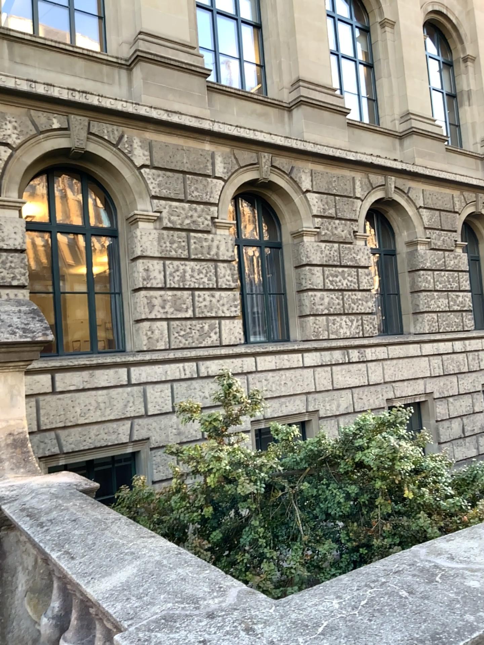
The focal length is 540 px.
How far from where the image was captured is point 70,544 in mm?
1823

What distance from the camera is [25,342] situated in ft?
11.3

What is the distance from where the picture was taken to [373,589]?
4.40 feet

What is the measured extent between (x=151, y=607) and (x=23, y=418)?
2.42m

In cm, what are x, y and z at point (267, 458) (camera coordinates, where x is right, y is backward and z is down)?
(14, -295, 79)

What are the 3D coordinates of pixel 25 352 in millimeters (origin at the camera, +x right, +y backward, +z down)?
(-1382, -3445, 239)

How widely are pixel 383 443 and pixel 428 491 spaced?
420 mm

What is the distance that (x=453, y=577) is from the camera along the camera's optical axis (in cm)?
140

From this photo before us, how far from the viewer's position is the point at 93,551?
172 cm

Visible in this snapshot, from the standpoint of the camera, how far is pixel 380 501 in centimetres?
280

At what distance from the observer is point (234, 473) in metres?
2.80

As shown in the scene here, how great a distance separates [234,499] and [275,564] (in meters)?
0.43

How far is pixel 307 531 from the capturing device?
2.94 m

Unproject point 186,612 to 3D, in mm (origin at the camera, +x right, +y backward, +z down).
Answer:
(-130, -1288, 711)

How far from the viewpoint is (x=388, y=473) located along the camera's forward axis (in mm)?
2730
